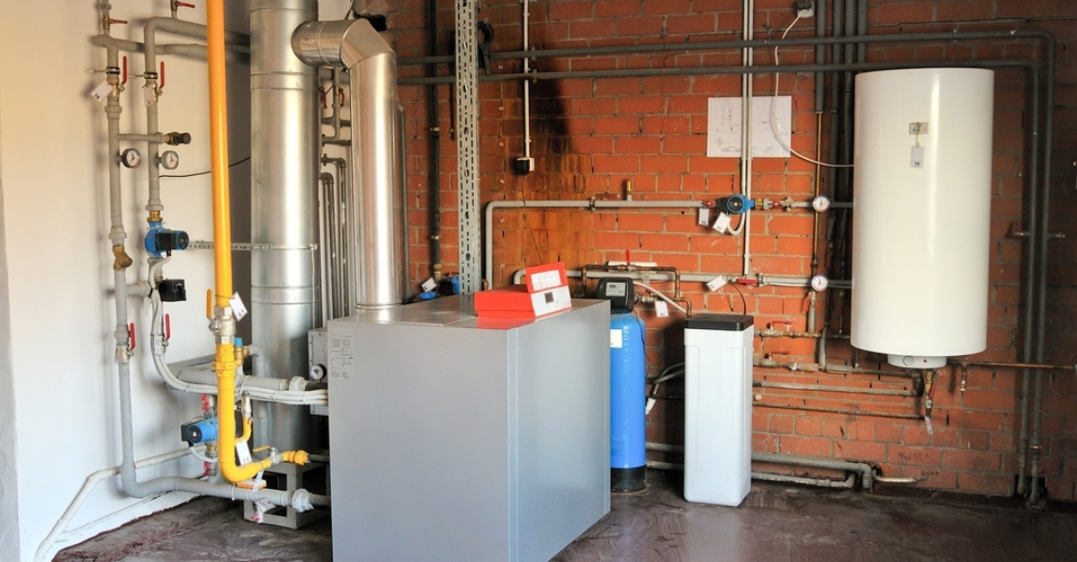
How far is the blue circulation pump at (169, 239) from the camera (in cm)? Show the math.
Opposite edges: (144, 239), (189, 239)
Actual span ≈ 16.0 cm
Span in the image = 189 − 144 = 45 px
Focal length ≈ 960 px
Depth = focal length × actual span ÷ span in the image = 960 × 16.0 ÷ 45 = 341.3 cm
